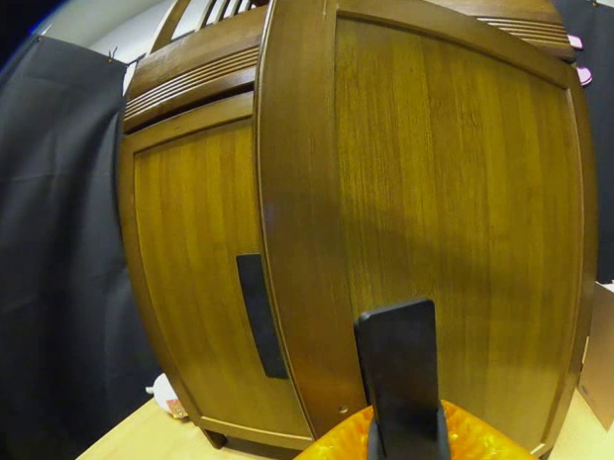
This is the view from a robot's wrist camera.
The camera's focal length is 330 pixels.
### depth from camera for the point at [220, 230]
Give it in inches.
about 13.1 inches

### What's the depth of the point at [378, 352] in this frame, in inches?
about 4.3 inches

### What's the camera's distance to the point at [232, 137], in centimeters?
about 31.3 centimeters

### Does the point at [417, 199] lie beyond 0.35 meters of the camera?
no

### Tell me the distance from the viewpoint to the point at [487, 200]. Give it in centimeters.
about 16.9 centimeters

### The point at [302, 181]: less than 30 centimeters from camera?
yes

